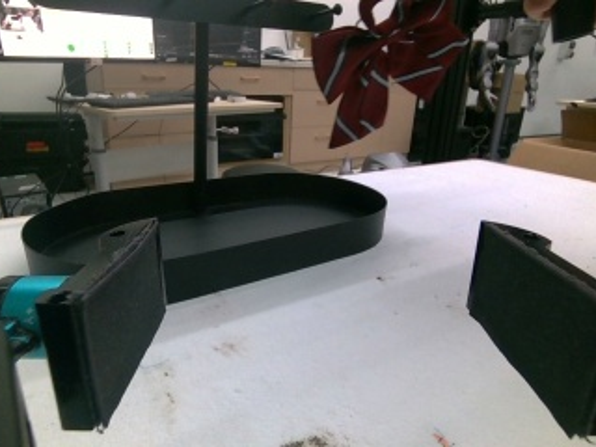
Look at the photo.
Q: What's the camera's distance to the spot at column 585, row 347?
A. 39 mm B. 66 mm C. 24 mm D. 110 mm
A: B
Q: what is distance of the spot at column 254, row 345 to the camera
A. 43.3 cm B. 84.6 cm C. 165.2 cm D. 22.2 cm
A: D
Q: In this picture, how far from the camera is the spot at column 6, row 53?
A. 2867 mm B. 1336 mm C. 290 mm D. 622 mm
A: B
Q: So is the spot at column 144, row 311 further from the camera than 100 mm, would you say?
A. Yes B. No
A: B
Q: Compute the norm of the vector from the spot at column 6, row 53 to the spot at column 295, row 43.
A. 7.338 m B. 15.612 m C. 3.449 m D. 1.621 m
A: D
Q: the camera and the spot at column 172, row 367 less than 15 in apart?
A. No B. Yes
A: B
